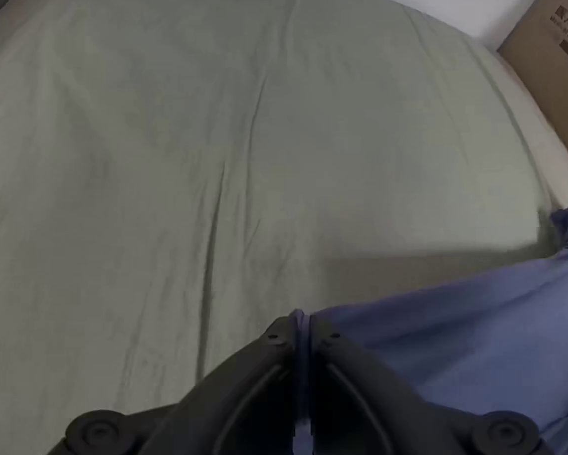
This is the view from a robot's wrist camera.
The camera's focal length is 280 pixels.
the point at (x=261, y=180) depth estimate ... 23 centimetres.
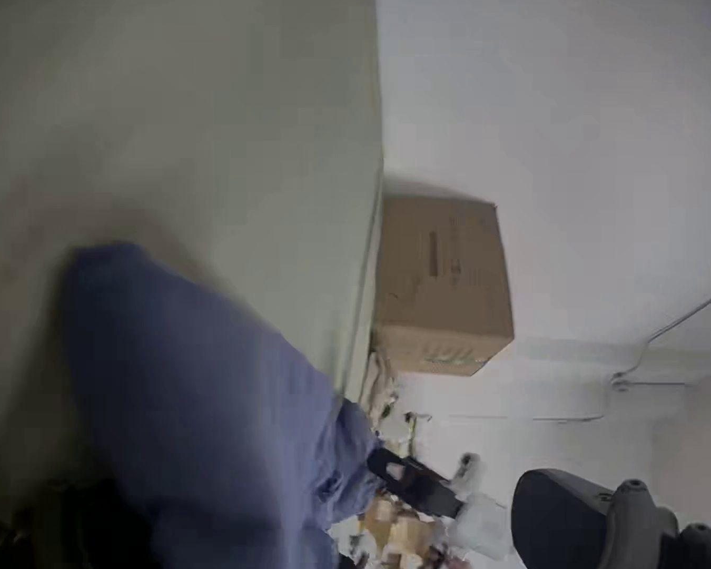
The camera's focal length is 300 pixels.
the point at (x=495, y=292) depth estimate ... 98 centimetres.
